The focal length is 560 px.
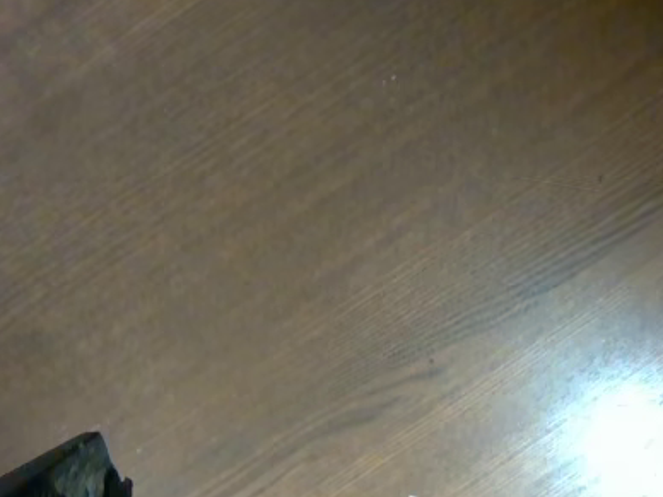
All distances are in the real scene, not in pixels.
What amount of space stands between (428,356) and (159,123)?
22.0 centimetres

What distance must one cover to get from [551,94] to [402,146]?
0.102 m

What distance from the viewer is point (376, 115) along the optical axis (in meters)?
0.348

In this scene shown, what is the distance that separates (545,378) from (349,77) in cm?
22.9

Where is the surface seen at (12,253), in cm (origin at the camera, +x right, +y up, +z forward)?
(-19.1, -0.3, 35.0)

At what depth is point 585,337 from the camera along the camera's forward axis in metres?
0.346

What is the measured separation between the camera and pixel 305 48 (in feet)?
1.146

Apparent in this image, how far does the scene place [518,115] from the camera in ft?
1.139

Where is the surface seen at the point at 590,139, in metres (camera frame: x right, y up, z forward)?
(0.167, 0.071, 0.346)

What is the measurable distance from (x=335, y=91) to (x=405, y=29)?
0.059 meters

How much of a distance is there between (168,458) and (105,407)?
0.050m

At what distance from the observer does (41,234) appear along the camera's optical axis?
1.148 ft

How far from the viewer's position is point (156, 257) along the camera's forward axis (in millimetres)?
349

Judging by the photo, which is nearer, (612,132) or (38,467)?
(38,467)

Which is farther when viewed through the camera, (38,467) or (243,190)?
(243,190)

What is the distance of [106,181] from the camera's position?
13.77 inches

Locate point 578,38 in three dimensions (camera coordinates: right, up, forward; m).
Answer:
(0.159, 0.135, 0.347)

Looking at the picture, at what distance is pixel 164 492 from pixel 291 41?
29.1cm

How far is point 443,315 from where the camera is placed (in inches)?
13.68

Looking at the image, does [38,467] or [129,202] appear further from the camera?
[129,202]

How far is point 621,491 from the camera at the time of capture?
0.346 m
